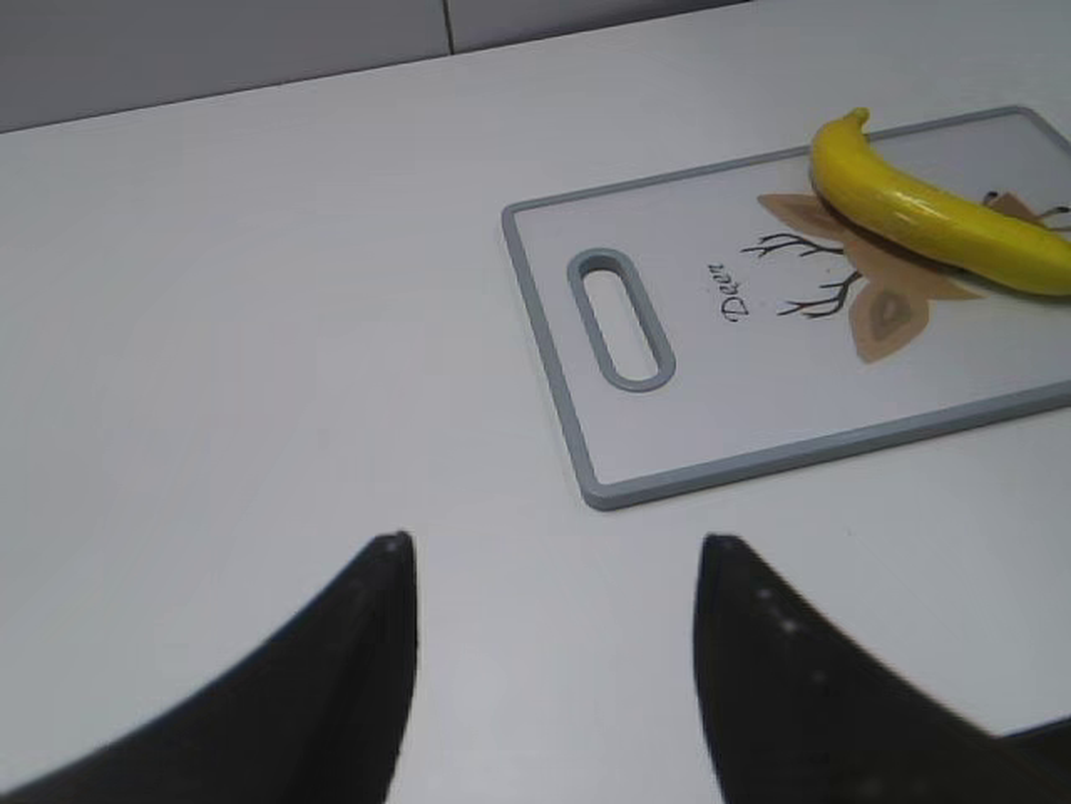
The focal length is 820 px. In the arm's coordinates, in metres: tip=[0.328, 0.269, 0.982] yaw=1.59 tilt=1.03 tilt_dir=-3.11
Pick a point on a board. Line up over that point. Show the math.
Board: at (553, 335)
Spot straight below the gripper: below the image
Error right in the image ≈ -0.002 m
Error up in the image ≈ 0.245 m
Image right, in the arm's axes = (cos(yaw), sin(yaw)) = (cos(1.59), sin(1.59)) = (-0.019, 1.000)
Image up, in the arm's axes = (-sin(yaw), cos(yaw)) = (-1.000, -0.019)
Move = error right * image right + error up * image up = -0.002 * (-0.019, 1.000) + 0.245 * (-1.000, -0.019) = (-0.245, -0.007) m
Target = tip + move = (0.328, 0.269) + (-0.245, -0.007) = (0.083, 0.262) m
Length of the move = sqrt((-0.245)^2 + (-0.007)^2) = 0.245 m
Lined up to begin with (within 0.02 m)? 0.245 >= 0.02, so no
